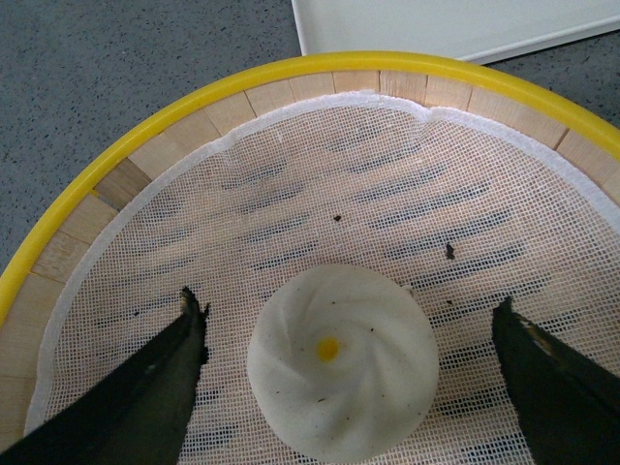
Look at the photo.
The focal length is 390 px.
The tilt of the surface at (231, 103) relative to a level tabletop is 85°.
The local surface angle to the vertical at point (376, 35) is 88°.
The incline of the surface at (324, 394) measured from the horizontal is 19°.
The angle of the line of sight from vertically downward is 27°.
